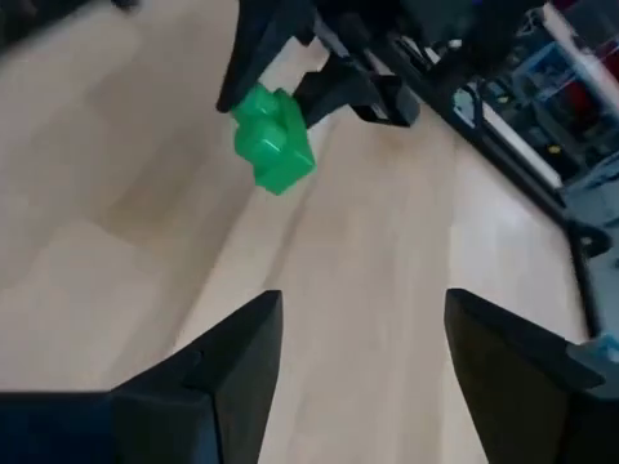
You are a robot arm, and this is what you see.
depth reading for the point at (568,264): 69 cm
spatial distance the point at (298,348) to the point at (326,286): 6 cm
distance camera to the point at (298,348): 31 cm
